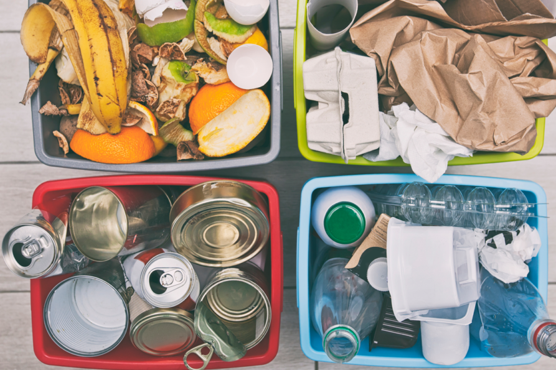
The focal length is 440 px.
Question: For my lab report, what is the width of the blue plastic bin near (413, 352) (cm)? A rough figure will do. Spell it out.
Answer: twenty-six centimetres

Question: Which one is less deep in the scene, the blue plastic bin near (413, 352) or the crumpled brown paper bag?
Answer: the crumpled brown paper bag

Question: Could you tell me whether the red plastic bin near (127, 348) would fit into a gap 30 centimetres wide? Write 1 for yes and 0 for no.
Answer: 1

